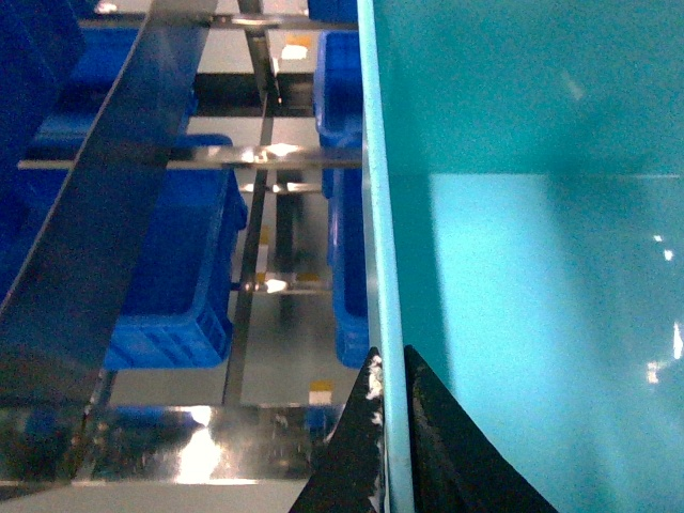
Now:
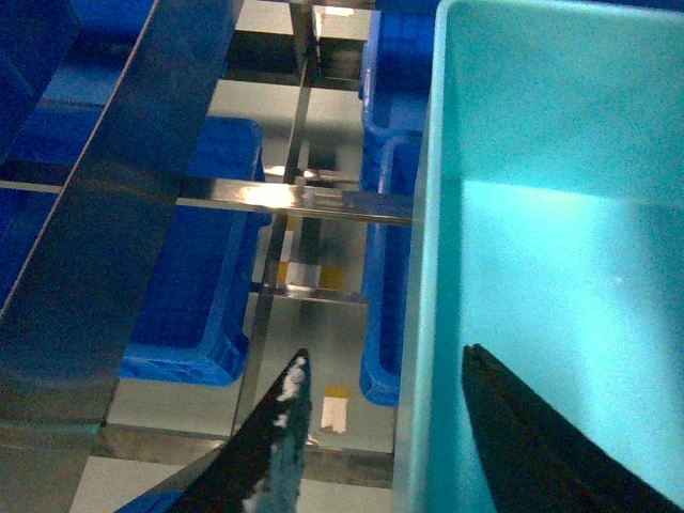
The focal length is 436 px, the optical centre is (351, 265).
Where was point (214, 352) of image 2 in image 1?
[202, 319]
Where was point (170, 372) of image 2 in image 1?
[164, 351]
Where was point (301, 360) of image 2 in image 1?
on the gripper
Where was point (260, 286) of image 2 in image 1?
[239, 285]
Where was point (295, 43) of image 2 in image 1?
[256, 79]
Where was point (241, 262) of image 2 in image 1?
[221, 249]
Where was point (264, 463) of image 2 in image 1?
on the gripper
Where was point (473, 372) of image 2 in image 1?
on the gripper
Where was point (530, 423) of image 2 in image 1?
on the gripper
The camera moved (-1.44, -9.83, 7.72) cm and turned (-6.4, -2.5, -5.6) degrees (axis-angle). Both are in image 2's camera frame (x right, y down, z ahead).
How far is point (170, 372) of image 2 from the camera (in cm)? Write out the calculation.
In image 1: (164, 351)
Lens distortion: small
Corrected for the turn = (164, 351) rotated by (6.4, 2.5, 5.6) degrees = (184, 283)
Disparity in y = 283 − 372 = -89 px
Pixels from centre = 283 − 265 = 18 px
Depth = (focal length × move down − pixels from centre × move ahead) ÷ disparity = (436 × (-9.83) − 18 × 7.72) ÷ (-89) = (-4285.88 − 138.96) ÷ (-89) = -4424.84 ÷ (-89) = 49.7 cm
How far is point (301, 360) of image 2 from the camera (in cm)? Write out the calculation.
In image 1: it moves with the camera, so can't triangulate
Depth ≈ 9.1 cm
